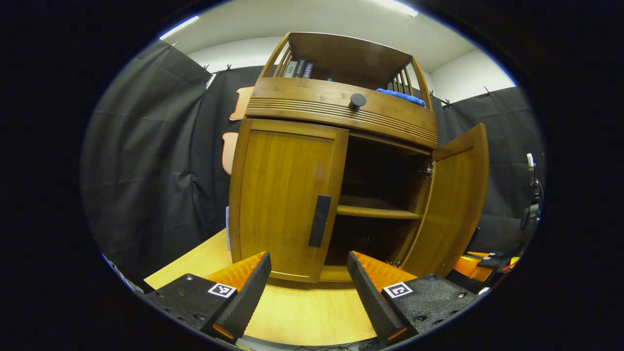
Along the camera's viewing axis, the surface at column 390, row 272 is 9 cm out.
The surface at column 248, row 261 sits 11 cm from the camera.
The surface at column 233, row 275 sits 8 cm from the camera.
